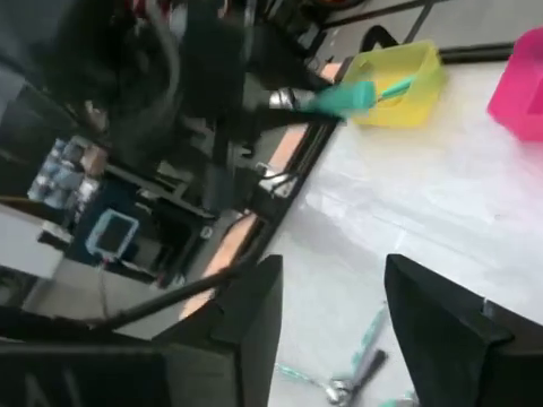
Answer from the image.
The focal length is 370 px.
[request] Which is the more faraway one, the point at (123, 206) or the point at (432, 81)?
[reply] From the camera's viewpoint, the farther of the point at (123, 206) and the point at (432, 81) is the point at (123, 206).
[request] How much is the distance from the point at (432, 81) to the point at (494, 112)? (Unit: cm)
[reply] distance from the point at (432, 81) to the point at (494, 112) is roughly 18.1cm
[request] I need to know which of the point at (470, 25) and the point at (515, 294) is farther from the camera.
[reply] Between the point at (470, 25) and the point at (515, 294), the one lying at greater depth is the point at (470, 25).
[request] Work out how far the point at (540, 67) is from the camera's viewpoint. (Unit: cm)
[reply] The depth of the point at (540, 67) is 44.0cm.
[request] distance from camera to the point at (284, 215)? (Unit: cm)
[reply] Along the camera's viewing axis, the point at (284, 215) is 76.6cm out.
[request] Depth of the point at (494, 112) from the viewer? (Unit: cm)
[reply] Seen from the camera, the point at (494, 112) lies at a depth of 41.5cm.
